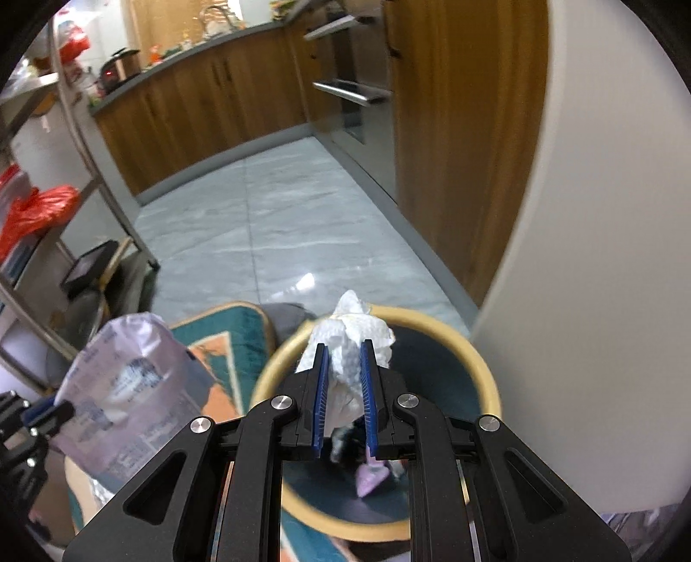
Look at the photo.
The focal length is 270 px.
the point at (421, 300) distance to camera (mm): 623
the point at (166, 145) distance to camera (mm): 1119
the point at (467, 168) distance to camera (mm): 355
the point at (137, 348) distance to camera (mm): 149
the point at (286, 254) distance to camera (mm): 787
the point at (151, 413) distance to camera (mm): 146
